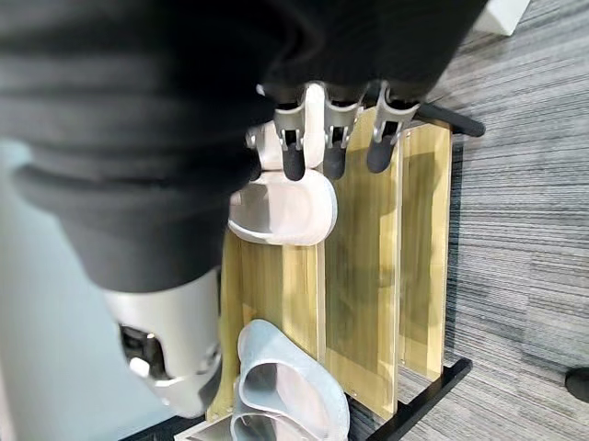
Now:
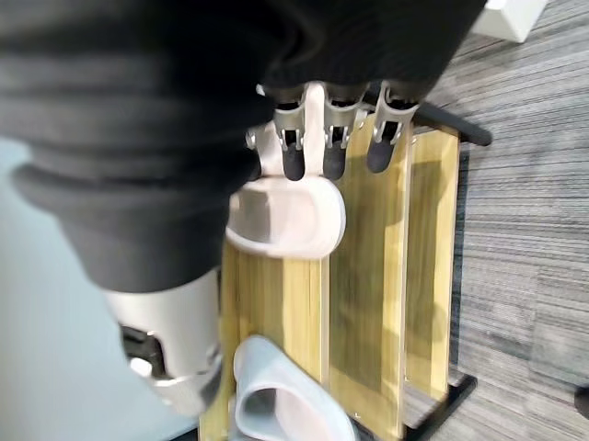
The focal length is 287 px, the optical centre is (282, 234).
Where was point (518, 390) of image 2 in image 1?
[511, 372]
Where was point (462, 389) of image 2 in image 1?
[457, 371]
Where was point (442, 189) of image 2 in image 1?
[436, 180]
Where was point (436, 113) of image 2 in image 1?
[427, 107]
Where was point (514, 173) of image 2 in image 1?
[507, 162]
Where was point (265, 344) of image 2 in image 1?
[266, 325]
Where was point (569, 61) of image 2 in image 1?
[558, 52]
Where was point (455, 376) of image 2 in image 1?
[450, 359]
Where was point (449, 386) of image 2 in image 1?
[444, 368]
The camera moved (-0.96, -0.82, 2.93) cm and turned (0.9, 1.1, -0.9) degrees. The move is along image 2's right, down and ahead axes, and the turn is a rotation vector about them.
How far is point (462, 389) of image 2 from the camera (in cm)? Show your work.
Match in image 1: (457, 371)
Lens distortion: small
Corrected for the turn = (457, 371) rotated by (-0.9, -1.1, 0.9) degrees = (449, 378)
Shift in x = 449 - 462 = -13 px
Pixels from centre = 449 - 282 = 167 px
Depth = (focal length * move right - pixels from centre * move ahead) / shift = (287 * (-0.96) - 167 * 2.93) / (-13) = (-275.52 - 489.31) / (-13) = -764.83 / (-13) = 58.8 cm
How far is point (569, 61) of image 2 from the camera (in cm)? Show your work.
Match in image 1: (558, 52)
Lens distortion: too large to triangulate
Depth by eye: about 47.4 cm
